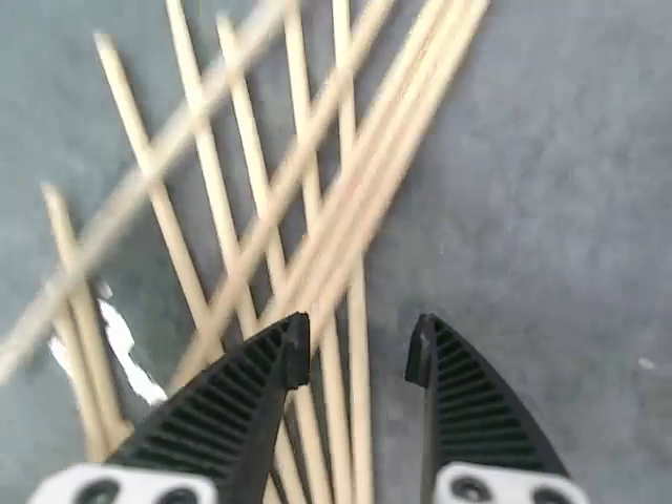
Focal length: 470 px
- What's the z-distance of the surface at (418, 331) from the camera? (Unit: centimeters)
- 12.2 centimeters
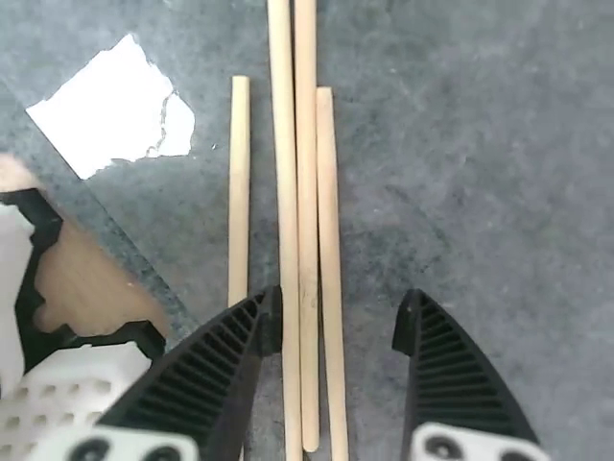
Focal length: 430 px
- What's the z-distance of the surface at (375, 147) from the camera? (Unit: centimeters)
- 12.3 centimeters
